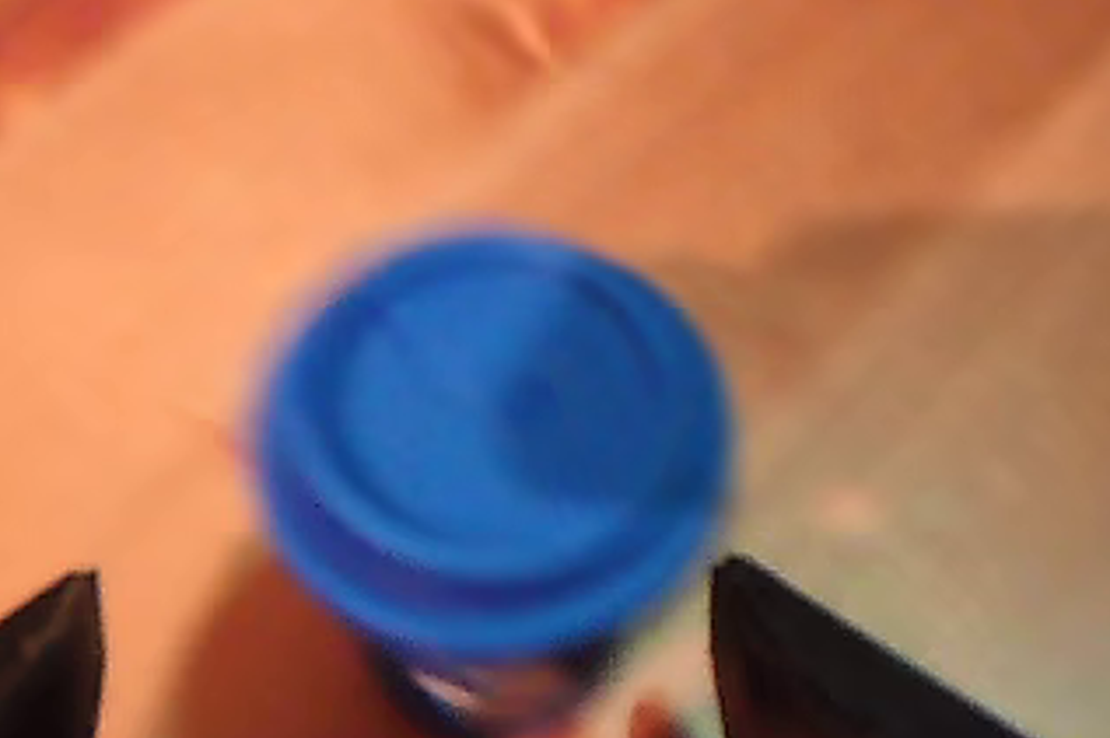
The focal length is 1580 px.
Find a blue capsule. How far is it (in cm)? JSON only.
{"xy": [495, 438], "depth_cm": 11.5}
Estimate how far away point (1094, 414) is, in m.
0.160
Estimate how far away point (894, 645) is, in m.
0.148
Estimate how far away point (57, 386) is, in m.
0.172
